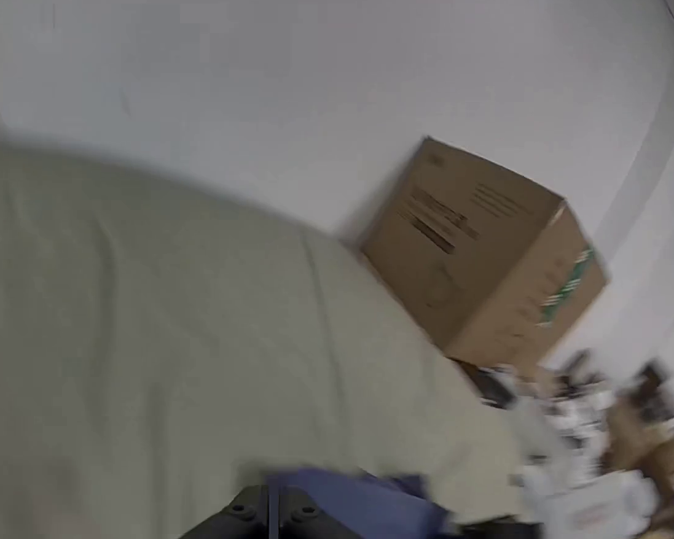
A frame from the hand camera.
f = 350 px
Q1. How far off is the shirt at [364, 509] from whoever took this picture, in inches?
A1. 12.0

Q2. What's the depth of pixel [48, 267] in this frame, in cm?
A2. 31.8

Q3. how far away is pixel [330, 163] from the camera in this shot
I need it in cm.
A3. 114.7

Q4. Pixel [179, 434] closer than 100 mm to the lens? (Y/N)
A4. N

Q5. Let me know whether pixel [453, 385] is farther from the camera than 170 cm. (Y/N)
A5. N

